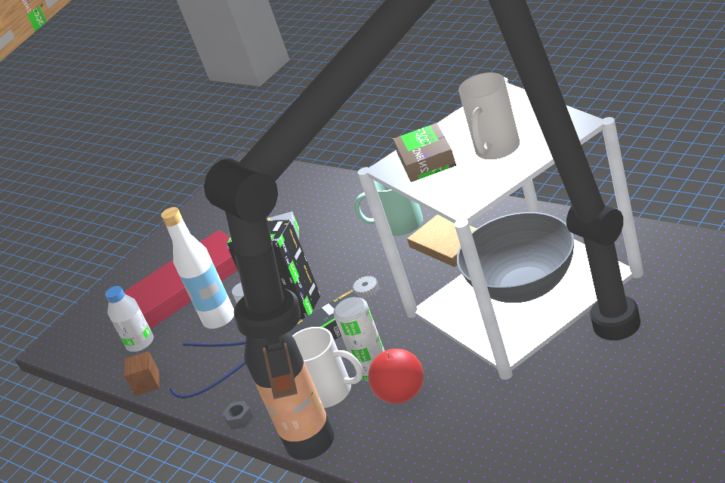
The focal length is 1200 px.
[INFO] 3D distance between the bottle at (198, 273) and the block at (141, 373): 0.19 meters
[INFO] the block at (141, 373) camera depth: 1.97 meters
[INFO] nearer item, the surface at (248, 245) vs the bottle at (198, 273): The surface at (248, 245)
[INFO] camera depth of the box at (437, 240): 2.06 meters
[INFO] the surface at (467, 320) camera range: 1.89 meters
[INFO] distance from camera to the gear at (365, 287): 2.03 meters
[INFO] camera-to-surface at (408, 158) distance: 1.73 meters
